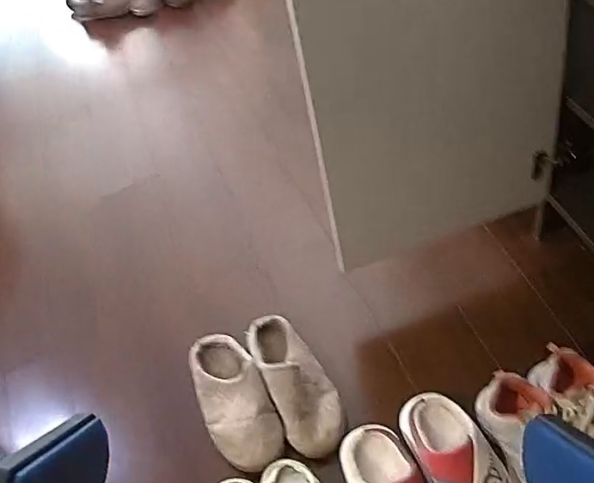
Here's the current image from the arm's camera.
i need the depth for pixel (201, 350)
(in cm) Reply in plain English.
Pixel (201, 350) appears at a camera distance of 111.2cm.
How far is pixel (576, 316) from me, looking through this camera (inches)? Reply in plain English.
From the lens, pixel (576, 316) is about 41.3in away.
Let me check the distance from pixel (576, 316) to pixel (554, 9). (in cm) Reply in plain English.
The distance of pixel (576, 316) from pixel (554, 9) is about 53.2cm.
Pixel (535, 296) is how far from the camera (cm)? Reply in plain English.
From where the picture was taken, pixel (535, 296) is about 109.2cm away.
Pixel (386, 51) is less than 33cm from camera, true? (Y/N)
N
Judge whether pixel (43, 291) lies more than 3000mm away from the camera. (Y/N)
N
